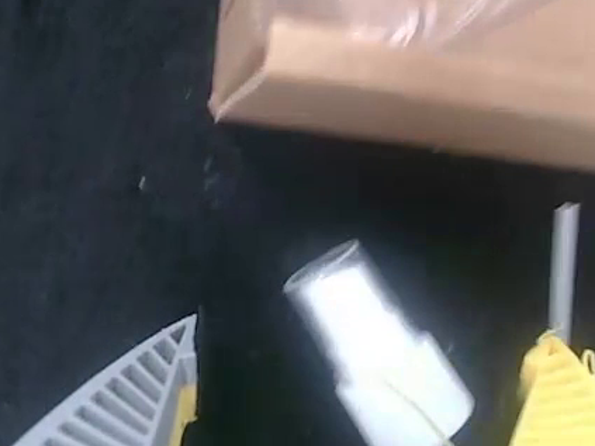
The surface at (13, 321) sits 127 millimeters from the camera.
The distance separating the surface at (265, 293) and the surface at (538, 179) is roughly 74 millimeters.
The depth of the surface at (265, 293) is 141 millimeters.
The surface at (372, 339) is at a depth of 135 millimeters.
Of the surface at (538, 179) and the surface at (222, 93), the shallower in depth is the surface at (222, 93).
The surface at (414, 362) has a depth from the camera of 134 millimeters.
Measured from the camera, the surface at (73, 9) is 132 millimeters away.
